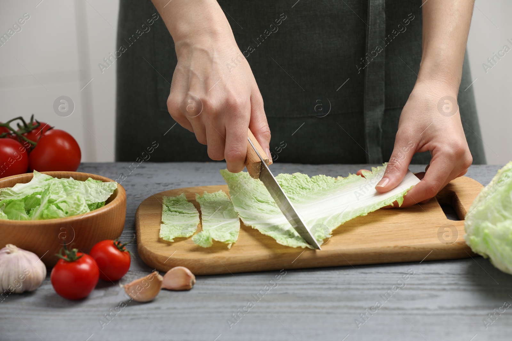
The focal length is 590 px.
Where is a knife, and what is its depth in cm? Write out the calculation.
Location: (274, 187)
Opposite edges: (248, 131), (317, 249)
Apparent span = sqrt((317 - 248)^2 + (249 - 131)^2) = 137 px
True span ≈ 14.2 cm
Distance = focal length * true span / apparent span = 590 * 14.2 / 137 = 61.2 cm
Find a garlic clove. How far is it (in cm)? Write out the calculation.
Location: (145, 287)
Opposite edges: (128, 295), (163, 278)
Apparent span = sqrt((163 - 128)^2 + (295 - 278)^2) = 39 px
True span ≈ 3.4 cm
Distance = focal length * true span / apparent span = 590 * 3.4 / 39 = 51.4 cm
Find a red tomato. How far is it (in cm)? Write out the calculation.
Location: (55, 152)
Opposite edges: (29, 158), (79, 147)
Apparent span = sqrt((79 - 29)^2 + (158 - 147)^2) = 51 px
True span ≈ 7.1 cm
Distance = focal length * true span / apparent span = 590 * 7.1 / 51 = 82.1 cm
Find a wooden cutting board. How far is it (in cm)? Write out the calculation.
Location: (340, 248)
Opposite edges: (138, 248), (463, 230)
Apparent span = sqrt((463 - 138)^2 + (248 - 230)^2) = 325 px
True span ≈ 32.0 cm
Distance = focal length * true span / apparent span = 590 * 32.0 / 325 = 58.1 cm
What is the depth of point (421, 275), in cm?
56.0
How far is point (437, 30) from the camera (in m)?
0.735
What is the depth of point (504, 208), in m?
0.547
